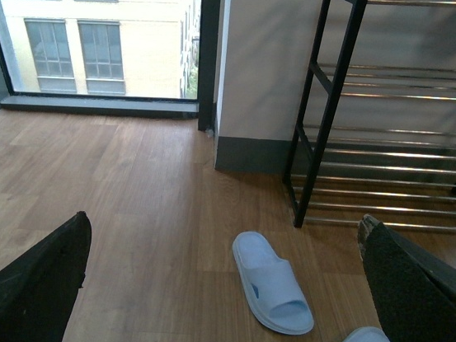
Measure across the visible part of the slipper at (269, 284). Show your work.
True size ≈ 10.1 cm
Edges: (245, 295), (293, 274)
Size in the image = √((293 − 245)² + (295 − 274)²) = 52 px
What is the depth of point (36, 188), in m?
0.91
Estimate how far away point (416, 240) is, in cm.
75.9
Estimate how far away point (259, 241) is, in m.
0.69
